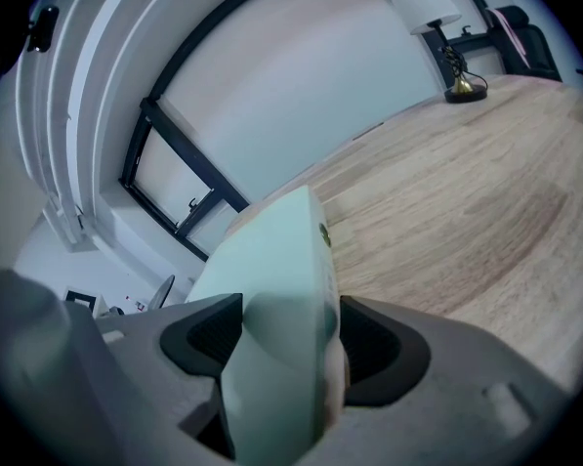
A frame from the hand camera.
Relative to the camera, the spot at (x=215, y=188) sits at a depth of 89.5 cm.
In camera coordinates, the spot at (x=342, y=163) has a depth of 33.5 cm.
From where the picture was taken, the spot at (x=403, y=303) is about 9.2 cm away.
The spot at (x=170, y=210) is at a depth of 116.4 cm.
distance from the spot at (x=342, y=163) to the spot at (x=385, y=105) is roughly 64.6 cm
